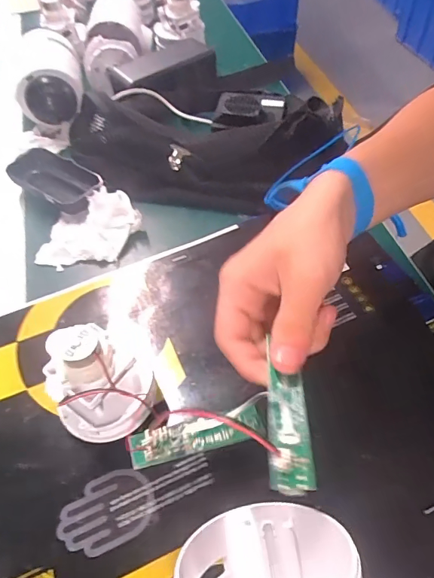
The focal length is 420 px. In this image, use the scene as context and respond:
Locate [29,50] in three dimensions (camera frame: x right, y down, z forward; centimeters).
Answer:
(-22.4, -28.4, 50.2)

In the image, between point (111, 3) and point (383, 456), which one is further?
point (111, 3)

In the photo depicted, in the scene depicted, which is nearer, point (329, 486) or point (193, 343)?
point (329, 486)

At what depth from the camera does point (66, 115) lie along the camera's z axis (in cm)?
48.2

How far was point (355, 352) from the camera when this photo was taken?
32.8 cm

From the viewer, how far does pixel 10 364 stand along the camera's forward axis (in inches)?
12.84

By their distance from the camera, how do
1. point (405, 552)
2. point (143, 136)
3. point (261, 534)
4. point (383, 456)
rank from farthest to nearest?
point (143, 136) → point (383, 456) → point (405, 552) → point (261, 534)

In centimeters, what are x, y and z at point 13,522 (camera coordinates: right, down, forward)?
(-12.8, 14.8, 26.5)

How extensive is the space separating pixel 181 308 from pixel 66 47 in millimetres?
365

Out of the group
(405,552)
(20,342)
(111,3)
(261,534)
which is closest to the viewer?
(261,534)

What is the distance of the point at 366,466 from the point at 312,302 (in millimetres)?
135

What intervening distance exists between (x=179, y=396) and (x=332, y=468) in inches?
4.63

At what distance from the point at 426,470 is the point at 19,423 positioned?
284 mm

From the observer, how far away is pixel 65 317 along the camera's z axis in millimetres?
351

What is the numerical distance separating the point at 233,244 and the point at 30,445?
237 mm

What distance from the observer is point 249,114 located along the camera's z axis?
459 millimetres

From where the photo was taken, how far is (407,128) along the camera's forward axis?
0.965ft

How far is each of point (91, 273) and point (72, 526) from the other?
0.672 feet

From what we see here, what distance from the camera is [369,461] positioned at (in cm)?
28.4

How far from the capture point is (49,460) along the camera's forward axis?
0.954 ft

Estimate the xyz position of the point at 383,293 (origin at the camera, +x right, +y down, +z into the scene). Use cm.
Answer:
(14.4, 0.4, 36.3)

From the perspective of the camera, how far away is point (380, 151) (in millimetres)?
284
